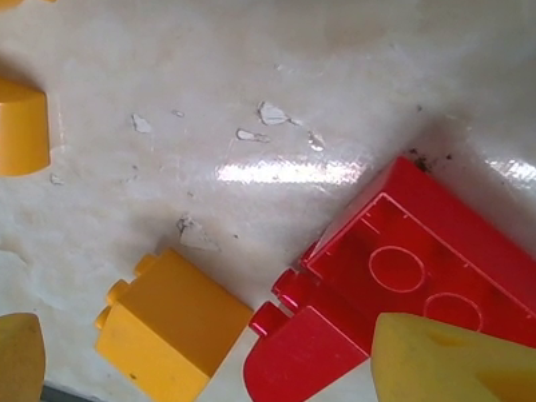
(1) Would the red brick at (x=432, y=282) have to shift right in the image to move horizontally toward the small yellow brick at (x=174, y=330)?
Solution: no
(2) Suppose a toy car drives from the small yellow brick at (x=174, y=330) straight to the photo's right side. Does it have to cross the middle of the photo?
Solution: yes
